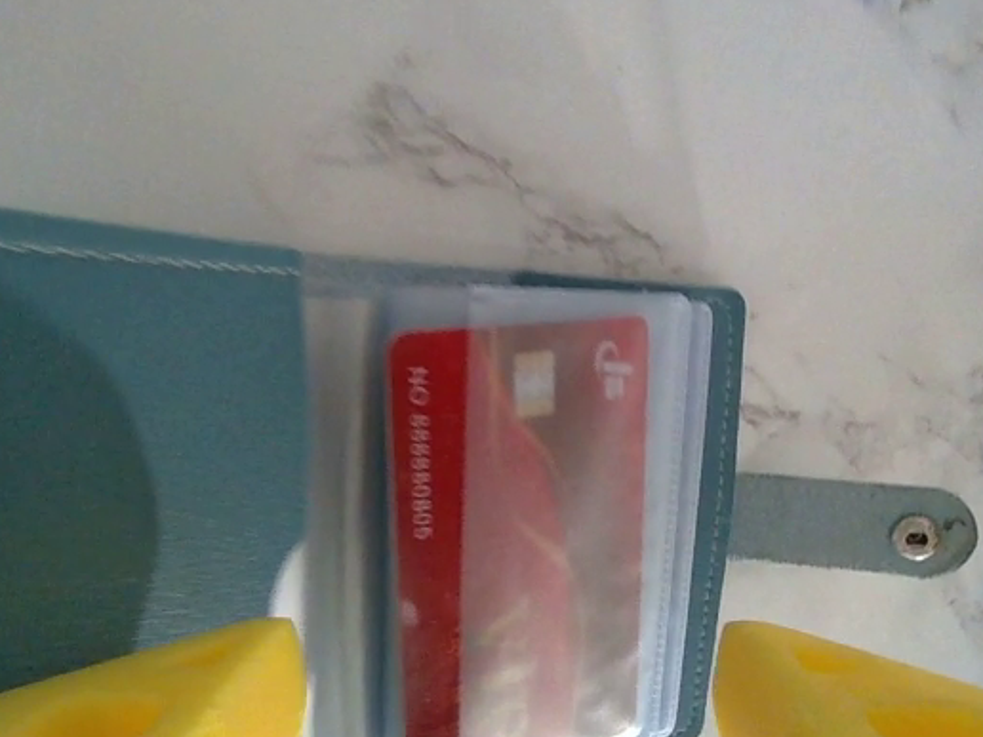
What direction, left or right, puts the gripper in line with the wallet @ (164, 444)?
left
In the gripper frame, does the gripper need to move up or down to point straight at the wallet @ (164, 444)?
up
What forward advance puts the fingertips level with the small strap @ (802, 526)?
7.7 cm
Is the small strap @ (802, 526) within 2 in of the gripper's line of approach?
no
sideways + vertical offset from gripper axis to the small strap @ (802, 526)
7.0 cm to the right and 3.7 cm down
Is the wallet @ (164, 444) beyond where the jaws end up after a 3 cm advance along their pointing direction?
no
